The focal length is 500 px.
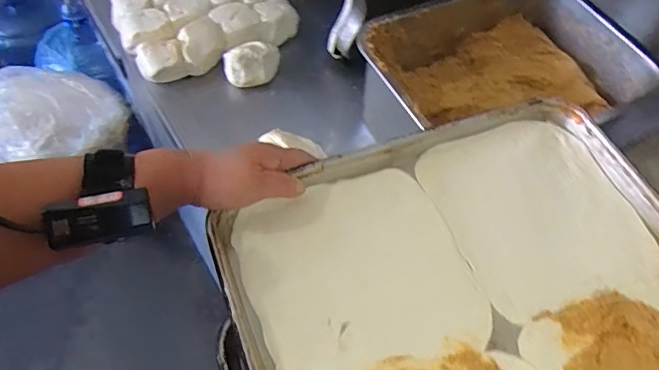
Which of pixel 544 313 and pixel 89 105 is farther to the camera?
pixel 89 105

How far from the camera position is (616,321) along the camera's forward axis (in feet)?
1.358

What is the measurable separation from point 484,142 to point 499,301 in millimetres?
170

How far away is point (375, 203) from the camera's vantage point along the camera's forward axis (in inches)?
17.82

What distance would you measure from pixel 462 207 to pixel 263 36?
0.462 meters

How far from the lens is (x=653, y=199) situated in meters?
0.472

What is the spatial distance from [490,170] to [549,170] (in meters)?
0.061

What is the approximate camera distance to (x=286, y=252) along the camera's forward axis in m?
0.433

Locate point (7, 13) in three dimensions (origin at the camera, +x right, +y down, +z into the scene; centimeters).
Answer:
(-92.2, -49.2, 142.3)

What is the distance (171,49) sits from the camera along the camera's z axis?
730 mm

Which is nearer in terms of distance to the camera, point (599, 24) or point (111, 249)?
point (599, 24)

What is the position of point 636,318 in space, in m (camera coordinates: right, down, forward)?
(0.253, 0.110, 0.408)

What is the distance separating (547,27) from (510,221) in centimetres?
43.5

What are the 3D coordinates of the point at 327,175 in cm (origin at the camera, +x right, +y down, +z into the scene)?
(-0.2, -0.9, 47.3)

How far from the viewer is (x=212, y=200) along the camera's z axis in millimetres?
418

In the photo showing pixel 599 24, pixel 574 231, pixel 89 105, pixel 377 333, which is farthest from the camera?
pixel 89 105

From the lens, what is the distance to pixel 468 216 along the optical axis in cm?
47.1

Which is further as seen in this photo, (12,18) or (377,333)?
(12,18)

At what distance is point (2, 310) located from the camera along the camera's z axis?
1.350 metres

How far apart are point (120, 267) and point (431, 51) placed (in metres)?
1.078

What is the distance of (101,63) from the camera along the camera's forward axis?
1285 millimetres

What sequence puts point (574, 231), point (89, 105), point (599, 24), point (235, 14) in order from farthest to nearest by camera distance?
point (89, 105)
point (235, 14)
point (599, 24)
point (574, 231)

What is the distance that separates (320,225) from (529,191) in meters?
0.217
